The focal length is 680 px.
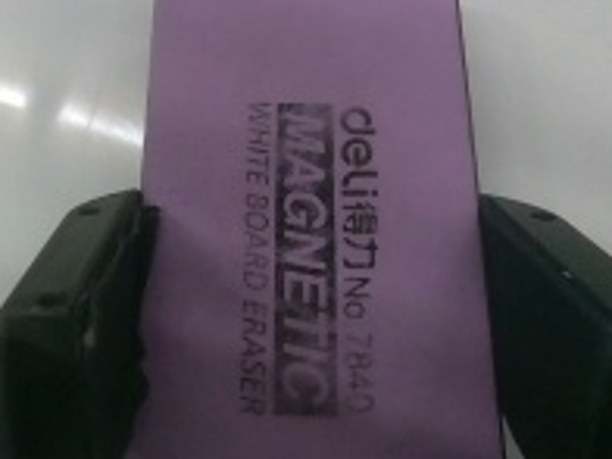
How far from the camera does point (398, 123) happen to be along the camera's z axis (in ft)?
0.30

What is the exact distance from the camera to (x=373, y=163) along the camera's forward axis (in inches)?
3.58

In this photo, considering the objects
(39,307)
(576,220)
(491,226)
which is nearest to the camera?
(39,307)

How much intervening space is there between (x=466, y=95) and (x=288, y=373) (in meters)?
0.04

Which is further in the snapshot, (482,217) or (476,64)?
(476,64)

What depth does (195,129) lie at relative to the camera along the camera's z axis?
9.2cm

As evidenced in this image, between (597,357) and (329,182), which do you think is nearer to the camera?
(597,357)

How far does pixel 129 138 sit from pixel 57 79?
21mm

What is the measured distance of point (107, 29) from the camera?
140mm

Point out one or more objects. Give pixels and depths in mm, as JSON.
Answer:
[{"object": "purple whiteboard eraser", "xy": [313, 260], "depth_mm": 87}]

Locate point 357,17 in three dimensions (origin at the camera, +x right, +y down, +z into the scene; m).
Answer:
(0.007, -0.030, 0.097)

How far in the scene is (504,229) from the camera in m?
0.09

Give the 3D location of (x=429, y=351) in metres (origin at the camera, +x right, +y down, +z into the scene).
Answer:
(0.015, 0.015, 0.084)

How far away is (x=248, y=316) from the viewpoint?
0.278 ft

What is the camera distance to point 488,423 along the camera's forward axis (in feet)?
0.27

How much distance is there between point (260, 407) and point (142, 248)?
25 mm

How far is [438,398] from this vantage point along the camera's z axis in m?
0.08
